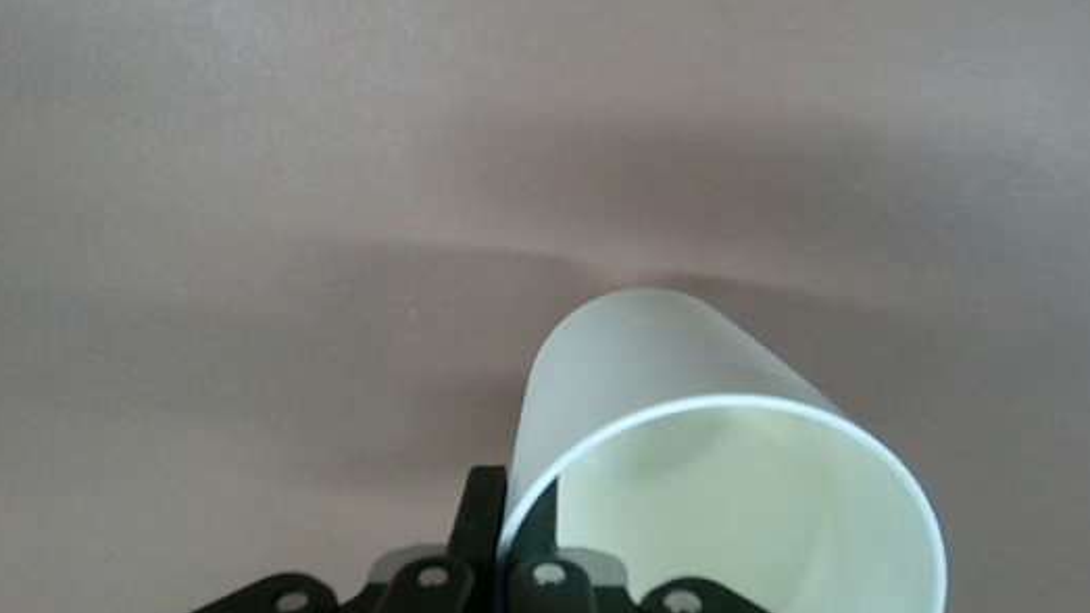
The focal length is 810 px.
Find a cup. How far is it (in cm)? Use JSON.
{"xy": [701, 463], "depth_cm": 20.8}
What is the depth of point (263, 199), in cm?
23.0
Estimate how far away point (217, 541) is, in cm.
24.7
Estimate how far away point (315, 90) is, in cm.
22.5
